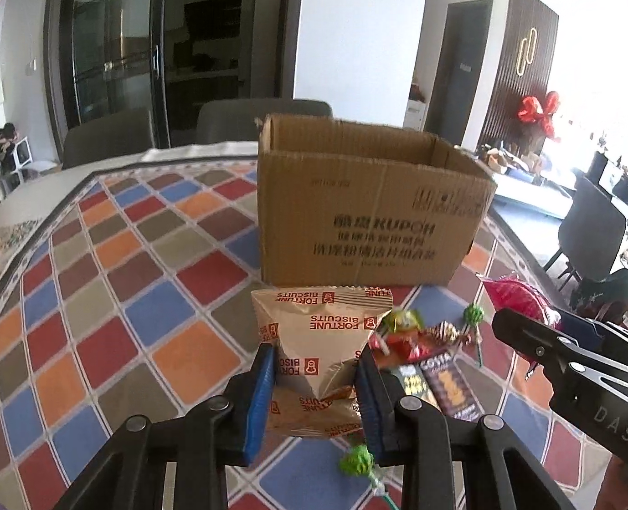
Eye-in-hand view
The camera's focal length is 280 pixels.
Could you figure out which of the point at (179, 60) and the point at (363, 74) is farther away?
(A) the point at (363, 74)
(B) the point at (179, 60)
B
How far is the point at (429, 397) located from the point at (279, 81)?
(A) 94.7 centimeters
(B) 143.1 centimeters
B
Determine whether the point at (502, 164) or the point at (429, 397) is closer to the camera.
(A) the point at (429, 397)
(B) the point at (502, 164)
A
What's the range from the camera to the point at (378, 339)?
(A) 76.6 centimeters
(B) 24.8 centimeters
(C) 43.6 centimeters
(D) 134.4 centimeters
B
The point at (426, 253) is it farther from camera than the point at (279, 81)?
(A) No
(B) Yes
A
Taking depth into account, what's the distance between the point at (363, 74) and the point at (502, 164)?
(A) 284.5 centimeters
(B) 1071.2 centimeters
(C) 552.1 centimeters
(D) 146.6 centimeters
D
